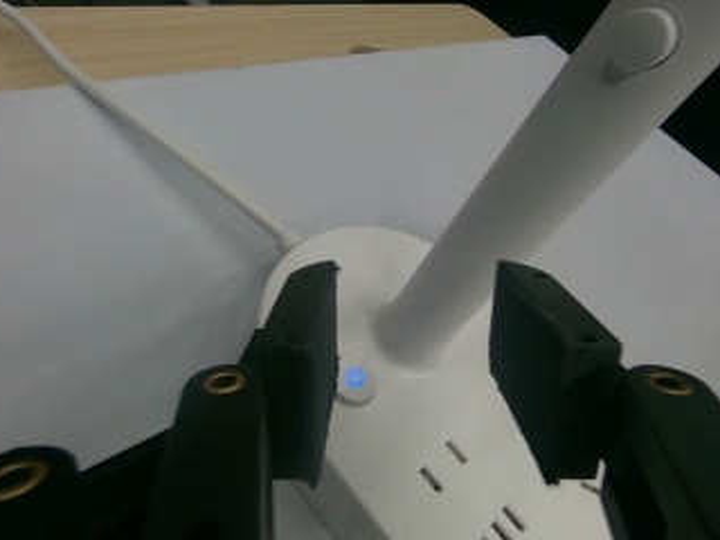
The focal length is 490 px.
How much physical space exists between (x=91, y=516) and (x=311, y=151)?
216 mm

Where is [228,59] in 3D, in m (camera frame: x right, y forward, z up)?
(-0.085, 0.318, 0.136)

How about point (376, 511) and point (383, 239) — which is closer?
point (376, 511)

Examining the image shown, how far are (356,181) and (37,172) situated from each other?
140mm

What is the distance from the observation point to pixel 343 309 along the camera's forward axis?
163 millimetres

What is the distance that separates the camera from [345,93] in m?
0.303

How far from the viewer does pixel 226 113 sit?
25.0cm

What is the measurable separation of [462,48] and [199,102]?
25.9cm

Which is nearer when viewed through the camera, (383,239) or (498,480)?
(498,480)

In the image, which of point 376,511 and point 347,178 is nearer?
point 376,511

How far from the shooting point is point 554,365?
0.240ft

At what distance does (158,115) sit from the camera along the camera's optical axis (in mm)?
232

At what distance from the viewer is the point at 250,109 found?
0.260m

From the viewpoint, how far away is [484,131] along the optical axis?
34.0 centimetres

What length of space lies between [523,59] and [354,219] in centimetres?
31.1

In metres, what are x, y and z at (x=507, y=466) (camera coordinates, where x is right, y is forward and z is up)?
(0.046, 0.149, -0.061)

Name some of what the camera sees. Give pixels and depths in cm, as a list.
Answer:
- stem (525, 178): 10.5 cm
- lit blue button (354, 379): 14.6 cm

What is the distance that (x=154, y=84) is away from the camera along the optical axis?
0.804 ft
